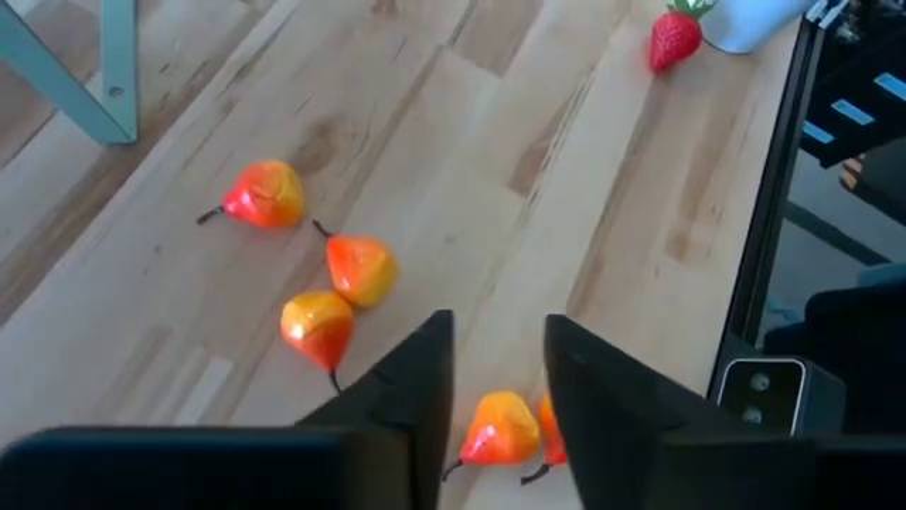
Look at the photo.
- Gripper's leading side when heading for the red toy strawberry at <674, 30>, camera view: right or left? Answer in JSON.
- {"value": "right"}
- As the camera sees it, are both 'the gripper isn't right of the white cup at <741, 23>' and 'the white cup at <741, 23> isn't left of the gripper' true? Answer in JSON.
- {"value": "yes"}
